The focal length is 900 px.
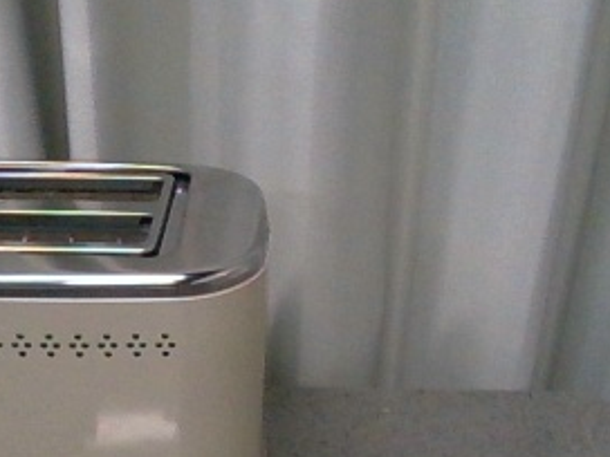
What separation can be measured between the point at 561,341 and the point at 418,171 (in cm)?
17.9

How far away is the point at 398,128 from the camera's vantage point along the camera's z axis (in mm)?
628

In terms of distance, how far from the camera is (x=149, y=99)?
612mm

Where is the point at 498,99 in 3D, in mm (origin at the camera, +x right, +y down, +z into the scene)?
(122, -80, 596)

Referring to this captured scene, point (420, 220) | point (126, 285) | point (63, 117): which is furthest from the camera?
point (420, 220)

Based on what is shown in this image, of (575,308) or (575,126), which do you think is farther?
(575,308)

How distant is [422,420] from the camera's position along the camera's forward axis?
2.036 feet

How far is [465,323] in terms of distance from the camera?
0.67 meters

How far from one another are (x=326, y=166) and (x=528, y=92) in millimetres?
132

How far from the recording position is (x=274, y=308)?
0.65 meters

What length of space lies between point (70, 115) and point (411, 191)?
0.24 metres

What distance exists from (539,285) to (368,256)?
0.390 feet

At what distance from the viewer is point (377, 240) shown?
652 millimetres

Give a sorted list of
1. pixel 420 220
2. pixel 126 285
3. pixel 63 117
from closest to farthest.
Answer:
pixel 126 285
pixel 63 117
pixel 420 220

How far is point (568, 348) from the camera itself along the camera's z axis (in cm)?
69.6

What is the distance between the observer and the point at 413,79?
618 mm

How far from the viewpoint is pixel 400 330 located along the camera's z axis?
685 millimetres

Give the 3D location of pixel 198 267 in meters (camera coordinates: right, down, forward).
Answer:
(-0.049, 0.018, 0.408)

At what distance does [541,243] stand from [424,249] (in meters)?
0.08

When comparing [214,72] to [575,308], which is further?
[575,308]

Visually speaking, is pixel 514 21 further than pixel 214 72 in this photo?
No

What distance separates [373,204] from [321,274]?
0.197 ft

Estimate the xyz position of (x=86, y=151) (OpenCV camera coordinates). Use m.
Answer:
(-0.145, -0.051, 0.592)
